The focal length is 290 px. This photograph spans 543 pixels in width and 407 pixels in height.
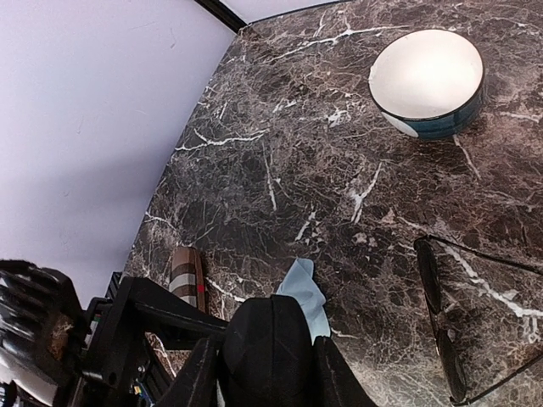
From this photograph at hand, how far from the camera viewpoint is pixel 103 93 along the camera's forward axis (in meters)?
0.539

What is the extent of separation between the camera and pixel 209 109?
1.908 feet

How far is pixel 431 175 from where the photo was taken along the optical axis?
247 millimetres

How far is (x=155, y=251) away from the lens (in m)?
0.546

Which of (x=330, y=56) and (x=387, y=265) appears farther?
(x=330, y=56)

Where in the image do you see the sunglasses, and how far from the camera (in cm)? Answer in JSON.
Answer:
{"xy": [429, 284], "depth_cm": 20.2}

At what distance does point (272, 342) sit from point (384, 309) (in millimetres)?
206

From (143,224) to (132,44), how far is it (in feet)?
1.358

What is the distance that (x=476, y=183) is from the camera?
21.5 cm

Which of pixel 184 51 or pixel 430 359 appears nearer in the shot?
pixel 430 359

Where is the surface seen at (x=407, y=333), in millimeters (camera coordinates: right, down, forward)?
(126, 114, 217)

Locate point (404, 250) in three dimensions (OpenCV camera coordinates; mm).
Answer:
(130, 43, 245)

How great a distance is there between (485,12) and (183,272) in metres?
0.543

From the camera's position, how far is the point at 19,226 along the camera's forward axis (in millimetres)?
486

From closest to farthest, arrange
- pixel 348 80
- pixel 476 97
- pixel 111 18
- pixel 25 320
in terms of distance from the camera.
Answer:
pixel 25 320 → pixel 476 97 → pixel 348 80 → pixel 111 18

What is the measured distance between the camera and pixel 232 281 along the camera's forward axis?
379mm

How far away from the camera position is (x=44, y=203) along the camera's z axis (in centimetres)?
51.5

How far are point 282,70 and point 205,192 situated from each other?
245 mm
